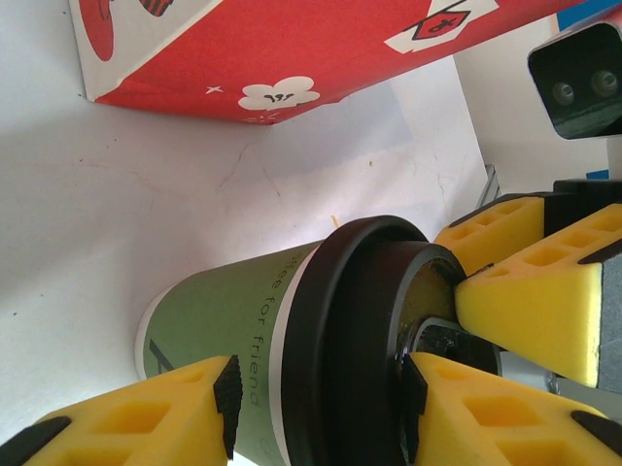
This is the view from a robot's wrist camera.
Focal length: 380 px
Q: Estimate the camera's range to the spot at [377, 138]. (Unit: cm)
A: 34.0 centimeters
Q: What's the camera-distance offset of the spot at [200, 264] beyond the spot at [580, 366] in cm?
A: 8.6 centimeters
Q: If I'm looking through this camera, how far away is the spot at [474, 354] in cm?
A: 12.5 centimeters
